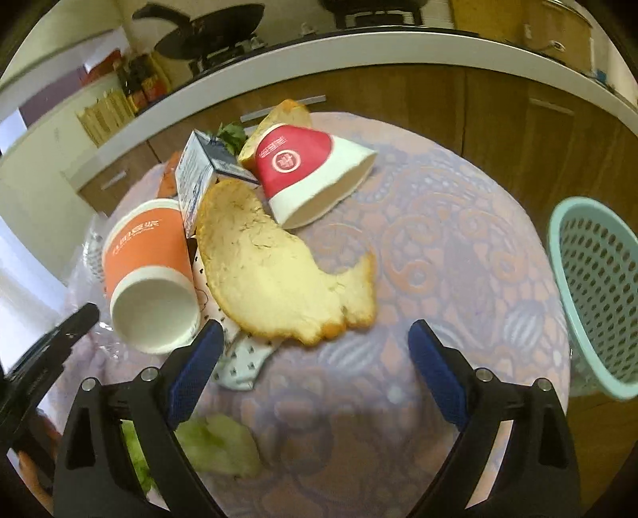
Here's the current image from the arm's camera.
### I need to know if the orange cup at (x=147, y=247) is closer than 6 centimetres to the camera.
no

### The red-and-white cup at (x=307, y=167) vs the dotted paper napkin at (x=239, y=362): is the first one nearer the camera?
no

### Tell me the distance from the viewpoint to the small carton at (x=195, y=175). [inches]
6.2 inches, roughly.

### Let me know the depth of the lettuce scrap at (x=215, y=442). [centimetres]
Close to 8.2 centimetres.

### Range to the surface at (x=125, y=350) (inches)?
About 5.8 inches from the camera.

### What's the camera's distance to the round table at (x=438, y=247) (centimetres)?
Somewhere near 13.7 centimetres.

